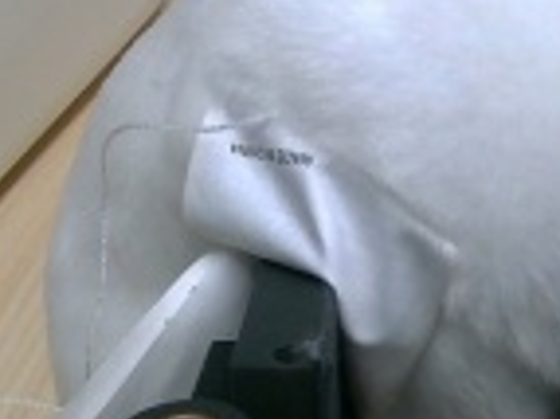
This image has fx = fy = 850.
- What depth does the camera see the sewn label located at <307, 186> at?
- Approximately 0.092 m.
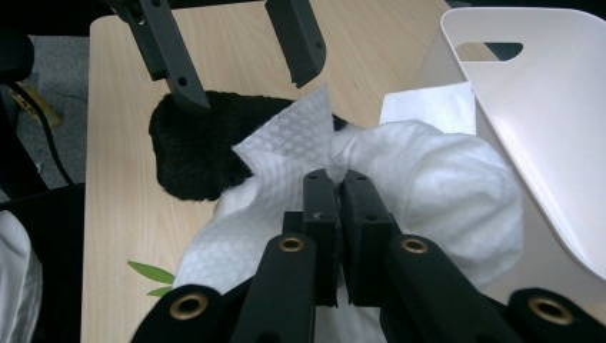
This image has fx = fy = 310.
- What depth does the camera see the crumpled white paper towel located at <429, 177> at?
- Approximately 0.097 m.
